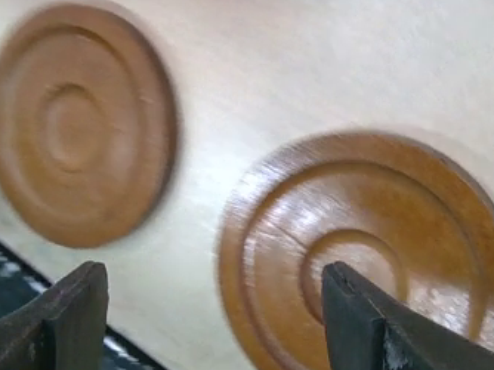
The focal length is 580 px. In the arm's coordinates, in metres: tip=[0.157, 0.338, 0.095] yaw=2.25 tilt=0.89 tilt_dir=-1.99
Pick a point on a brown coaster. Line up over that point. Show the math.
Brown coaster: pixel (374, 202)
Where the gripper would land: (317, 232)
Error right in the image ≈ 0.021 m
Error up in the image ≈ 0.012 m
Image right, in the arm's axes = (cos(yaw), sin(yaw)) = (cos(2.25), sin(2.25)) = (-0.628, 0.778)
Image up, in the arm's axes = (-sin(yaw), cos(yaw)) = (-0.778, -0.628)
Move = error right * image right + error up * image up = 0.021 * (-0.628, 0.778) + 0.012 * (-0.778, -0.628) = (-0.023, 0.009) m
Target = tip + move = (0.157, 0.338) + (-0.023, 0.009) = (0.134, 0.347) m
Length of the move = sqrt((-0.023)^2 + 0.009^2) = 0.025 m
Lined up to begin with (within 0.02 m)? 0.025 >= 0.02, so no
